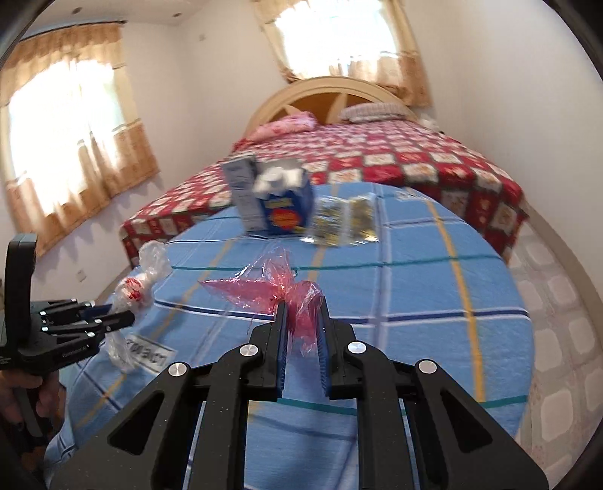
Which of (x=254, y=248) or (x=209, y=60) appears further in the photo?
(x=209, y=60)

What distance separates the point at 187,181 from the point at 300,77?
5.816ft

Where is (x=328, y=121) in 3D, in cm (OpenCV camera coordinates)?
(31.6, -133.7, 219.9)

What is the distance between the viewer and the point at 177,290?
0.299 meters

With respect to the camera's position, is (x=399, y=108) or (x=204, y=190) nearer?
(x=204, y=190)

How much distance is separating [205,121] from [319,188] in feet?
9.474

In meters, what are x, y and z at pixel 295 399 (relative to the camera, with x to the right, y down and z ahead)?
(-0.002, 0.110, 0.142)

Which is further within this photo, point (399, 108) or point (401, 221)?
point (399, 108)

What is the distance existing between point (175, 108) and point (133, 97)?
61.9 centimetres

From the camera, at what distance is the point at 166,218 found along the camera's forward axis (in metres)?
0.800

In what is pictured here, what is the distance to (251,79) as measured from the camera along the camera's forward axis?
214.0cm

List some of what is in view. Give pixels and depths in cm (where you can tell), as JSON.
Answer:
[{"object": "red checked quilt", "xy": [396, 158], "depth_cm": 56.9}, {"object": "pink cellophane wrapper", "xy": [271, 290]}]

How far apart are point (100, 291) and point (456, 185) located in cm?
231.1

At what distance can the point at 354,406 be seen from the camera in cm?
12.7

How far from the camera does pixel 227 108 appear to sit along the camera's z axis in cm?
240.5

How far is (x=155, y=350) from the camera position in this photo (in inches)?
8.21

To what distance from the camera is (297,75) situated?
79.91 inches

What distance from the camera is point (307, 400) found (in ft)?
0.455
